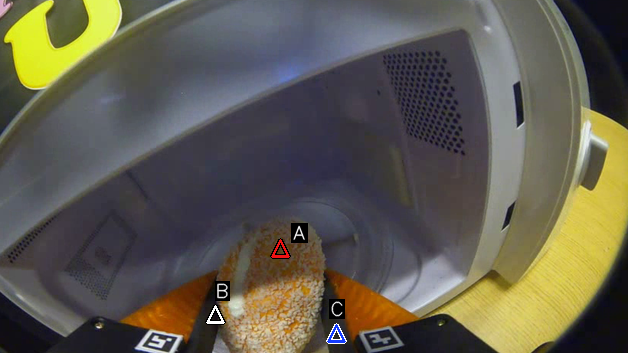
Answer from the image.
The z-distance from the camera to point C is 0.086 m.
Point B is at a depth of 0.099 m.
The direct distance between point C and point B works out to 0.061 m.
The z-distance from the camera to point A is 0.127 m.
